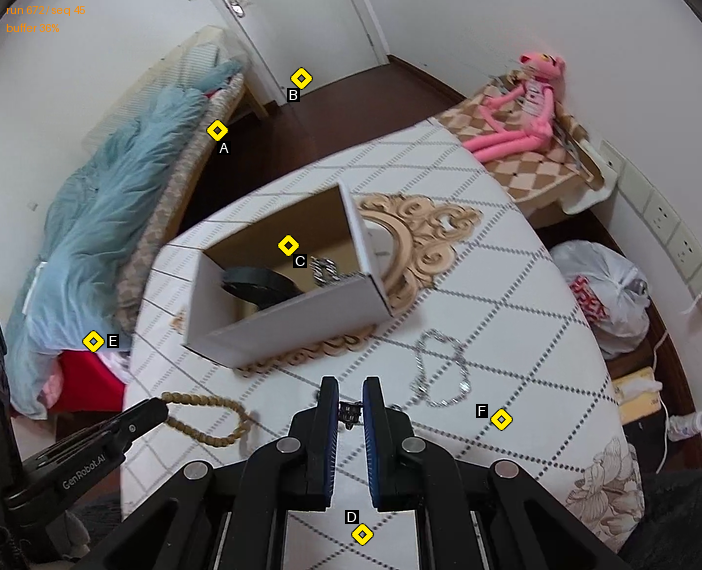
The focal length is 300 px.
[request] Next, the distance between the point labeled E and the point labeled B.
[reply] About 229.2 centimetres.
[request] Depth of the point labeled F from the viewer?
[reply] The depth is 18.4 centimetres.
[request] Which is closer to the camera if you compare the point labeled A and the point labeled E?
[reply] It looks like the point labeled E is nearer.
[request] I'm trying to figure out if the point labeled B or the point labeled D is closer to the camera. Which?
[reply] The point labeled D is closest.
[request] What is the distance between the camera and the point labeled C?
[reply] About 32.7 centimetres.
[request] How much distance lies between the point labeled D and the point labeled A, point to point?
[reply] It comes to 145.8 centimetres.
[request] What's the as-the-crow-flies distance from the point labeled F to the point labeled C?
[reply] Looks like 26.7 centimetres.
